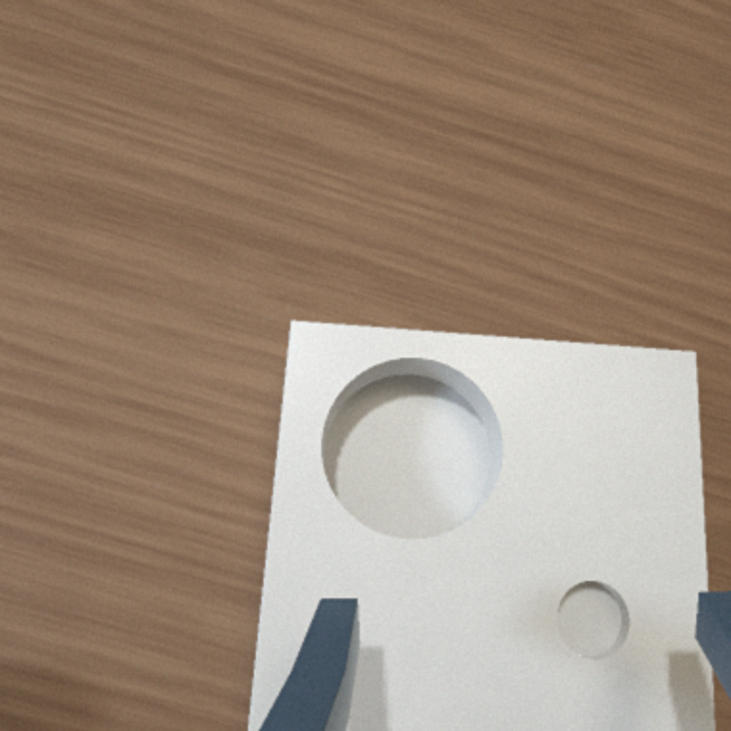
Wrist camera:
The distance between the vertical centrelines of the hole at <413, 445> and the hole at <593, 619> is 69 millimeters.
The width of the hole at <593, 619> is 20 millimeters.
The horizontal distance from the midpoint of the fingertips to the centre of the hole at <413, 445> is 49 millimeters.
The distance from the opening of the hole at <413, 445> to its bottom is 20 millimeters.
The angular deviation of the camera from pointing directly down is 15°.
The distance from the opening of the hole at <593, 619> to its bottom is 7 millimeters.
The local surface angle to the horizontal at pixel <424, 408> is 0°.
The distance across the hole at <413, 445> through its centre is 52 millimeters.
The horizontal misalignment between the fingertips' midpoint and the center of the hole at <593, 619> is 27 millimeters.
